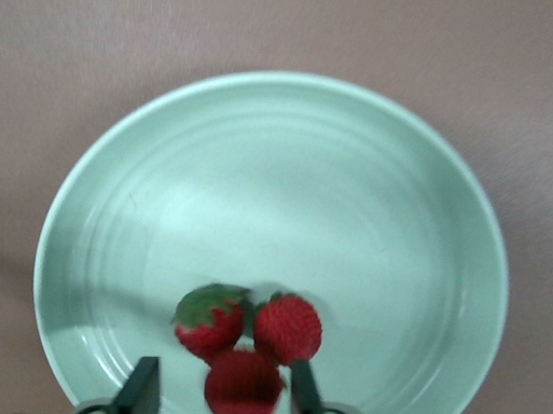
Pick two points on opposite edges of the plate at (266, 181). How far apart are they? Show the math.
Actual size ~ 19.2 cm
Edge pixels: (45, 350), (486, 199)
Size in pixels = sqrt((486 - 45)**2 + (350 - 199)**2) = 466 px
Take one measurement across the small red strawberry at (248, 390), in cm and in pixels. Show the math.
Actual size ~ 3.0 cm
Edge pixels: (207, 376), (278, 401)
Size in pixels = sqrt((278 - 207)**2 + (401 - 376)**2) = 75 px
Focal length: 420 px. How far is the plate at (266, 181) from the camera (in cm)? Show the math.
Depth = focal length * actual size / size in pixels = 420 * 19.2 / 466 = 17.3 cm
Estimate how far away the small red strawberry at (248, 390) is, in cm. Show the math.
Depth = focal length * actual size / size in pixels = 420 * 3.0 / 75 = 16.8 cm
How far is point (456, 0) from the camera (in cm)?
16.2
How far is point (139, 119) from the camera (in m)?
0.158
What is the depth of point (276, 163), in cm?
17.7
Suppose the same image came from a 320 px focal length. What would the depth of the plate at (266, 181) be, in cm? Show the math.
Depth = focal length * actual size / size in pixels = 320 * 19.2 / 466 = 13.2 cm
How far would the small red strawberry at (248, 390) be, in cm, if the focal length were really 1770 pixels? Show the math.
Depth = focal length * actual size / size in pixels = 1770 * 3.0 / 75 = 70.8 cm
